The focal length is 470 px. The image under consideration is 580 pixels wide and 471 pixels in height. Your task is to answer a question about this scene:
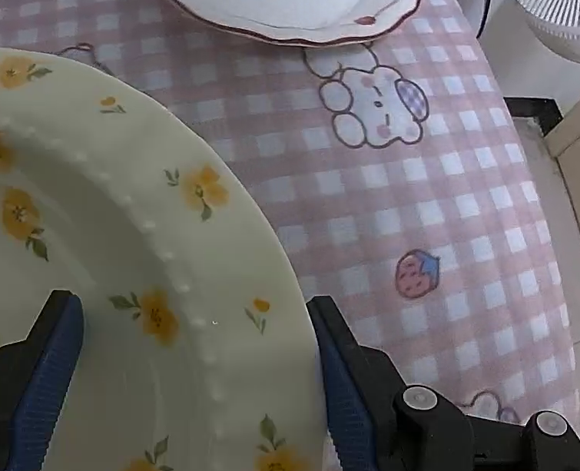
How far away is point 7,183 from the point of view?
11.3 centimetres

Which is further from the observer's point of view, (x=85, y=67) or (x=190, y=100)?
(x=190, y=100)

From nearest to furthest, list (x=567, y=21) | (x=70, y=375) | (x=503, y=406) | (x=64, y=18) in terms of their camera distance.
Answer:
(x=70, y=375)
(x=503, y=406)
(x=64, y=18)
(x=567, y=21)

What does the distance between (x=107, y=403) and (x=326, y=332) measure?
5.8 centimetres

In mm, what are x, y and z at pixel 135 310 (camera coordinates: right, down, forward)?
(-37, 19, 112)

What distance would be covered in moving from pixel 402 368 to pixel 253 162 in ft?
0.390

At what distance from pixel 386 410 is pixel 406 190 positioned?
0.547 feet

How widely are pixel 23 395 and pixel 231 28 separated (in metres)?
0.189

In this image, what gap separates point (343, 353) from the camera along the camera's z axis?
9.6 cm

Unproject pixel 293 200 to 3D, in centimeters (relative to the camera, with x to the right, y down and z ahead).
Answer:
(0.1, -1.6, 22.1)

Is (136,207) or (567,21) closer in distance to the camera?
(136,207)

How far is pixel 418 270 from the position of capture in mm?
222

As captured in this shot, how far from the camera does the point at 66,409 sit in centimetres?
11.2

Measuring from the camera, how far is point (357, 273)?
0.706 ft

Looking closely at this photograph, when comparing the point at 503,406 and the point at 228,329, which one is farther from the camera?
the point at 503,406

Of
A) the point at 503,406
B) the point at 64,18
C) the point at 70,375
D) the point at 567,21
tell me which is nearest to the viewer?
the point at 70,375

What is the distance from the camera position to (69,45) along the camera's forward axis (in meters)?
0.227

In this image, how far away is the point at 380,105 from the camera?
24.8cm

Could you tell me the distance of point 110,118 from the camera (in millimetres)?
109

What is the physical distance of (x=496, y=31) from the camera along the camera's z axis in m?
0.859

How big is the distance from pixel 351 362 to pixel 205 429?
3.4cm

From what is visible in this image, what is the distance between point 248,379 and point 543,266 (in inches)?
8.03

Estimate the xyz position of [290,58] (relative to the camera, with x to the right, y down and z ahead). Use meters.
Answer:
(0.003, -0.096, 0.248)
